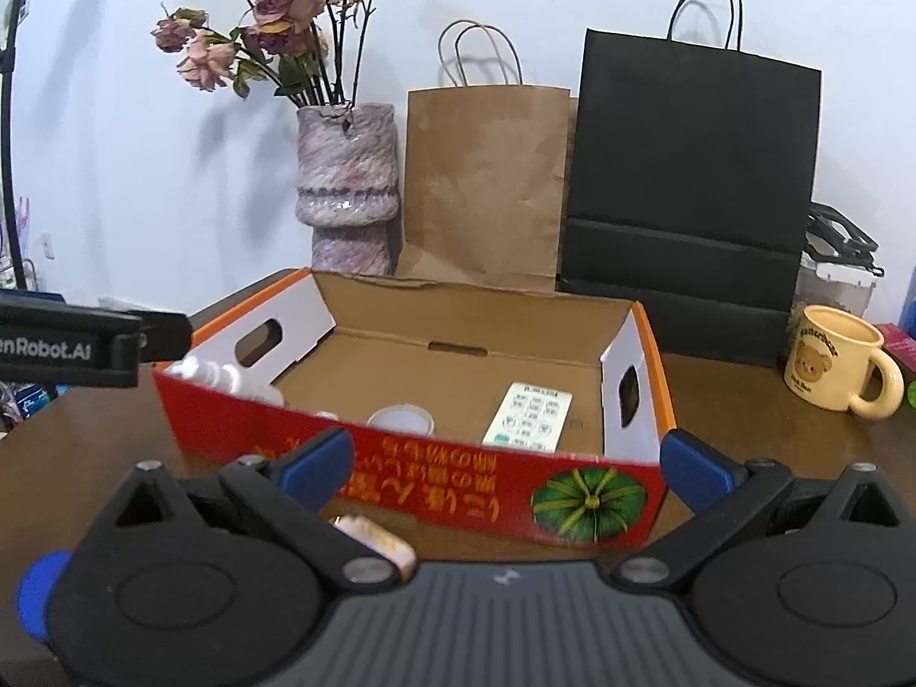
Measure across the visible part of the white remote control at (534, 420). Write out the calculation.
True span ≈ 4.8 cm
Endpoints: (496, 412), (564, 426)
Apparent span = sqrt((564 - 496)^2 + (426 - 412)^2) = 69 px
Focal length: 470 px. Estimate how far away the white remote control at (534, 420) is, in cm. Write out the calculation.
Depth = focal length * true span / apparent span = 470 * 4.8 / 69 = 32.7 cm
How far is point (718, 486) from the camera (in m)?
0.09
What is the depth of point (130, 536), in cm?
4.9
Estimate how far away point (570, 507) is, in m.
0.23
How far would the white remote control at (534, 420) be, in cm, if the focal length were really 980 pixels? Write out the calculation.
Depth = focal length * true span / apparent span = 980 * 4.8 / 69 = 68.2 cm
